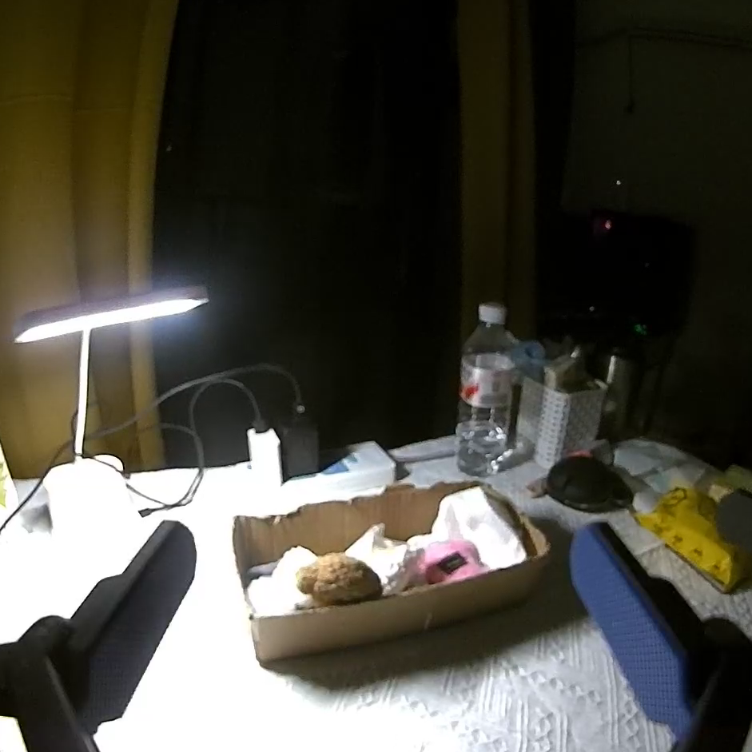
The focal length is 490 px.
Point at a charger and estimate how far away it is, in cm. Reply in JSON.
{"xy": [268, 453], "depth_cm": 52.7}
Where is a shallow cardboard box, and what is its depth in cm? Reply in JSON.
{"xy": [408, 621], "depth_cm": 36.7}
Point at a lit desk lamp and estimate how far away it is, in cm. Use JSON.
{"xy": [105, 313], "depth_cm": 31.2}
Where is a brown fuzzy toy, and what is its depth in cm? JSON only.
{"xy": [340, 578], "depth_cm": 32.7}
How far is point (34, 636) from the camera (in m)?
0.062
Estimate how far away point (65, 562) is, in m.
0.400
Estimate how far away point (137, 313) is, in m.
0.345
